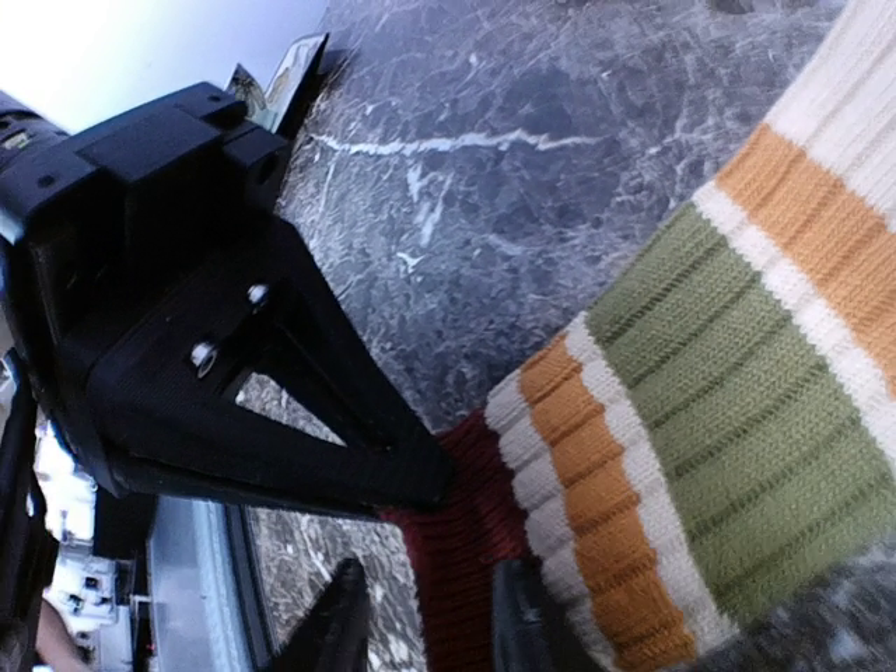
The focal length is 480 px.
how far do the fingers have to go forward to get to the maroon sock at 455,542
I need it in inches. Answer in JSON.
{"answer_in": 0.4}
